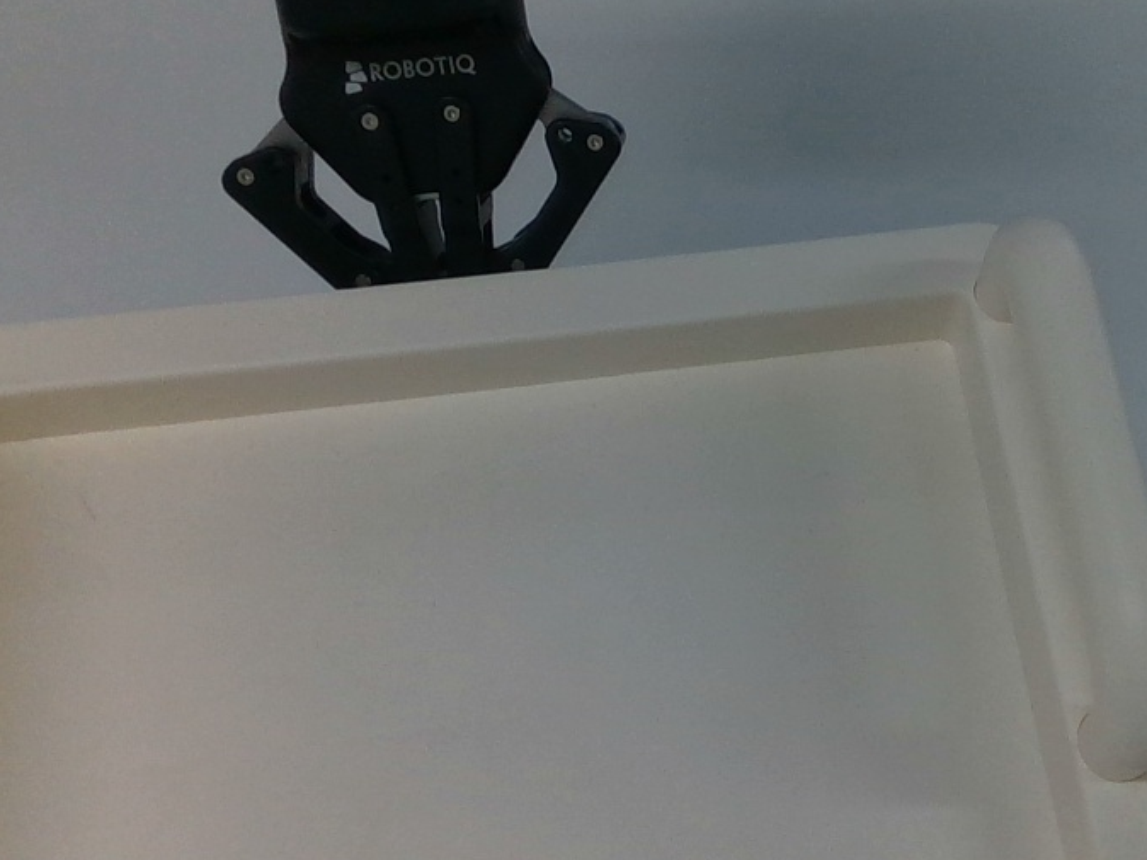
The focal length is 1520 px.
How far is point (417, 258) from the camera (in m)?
0.48
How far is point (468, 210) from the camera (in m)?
0.47
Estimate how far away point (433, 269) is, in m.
0.49
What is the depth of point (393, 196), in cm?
47.3
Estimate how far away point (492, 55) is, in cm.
46.6
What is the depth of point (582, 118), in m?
0.48
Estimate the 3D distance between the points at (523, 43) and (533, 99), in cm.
1.7
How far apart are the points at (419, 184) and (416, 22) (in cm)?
5.7
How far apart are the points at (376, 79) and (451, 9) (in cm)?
4.1
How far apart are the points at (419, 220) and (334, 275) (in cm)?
3.3
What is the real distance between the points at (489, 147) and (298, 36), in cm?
6.4
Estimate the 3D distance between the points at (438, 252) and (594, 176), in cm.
6.4
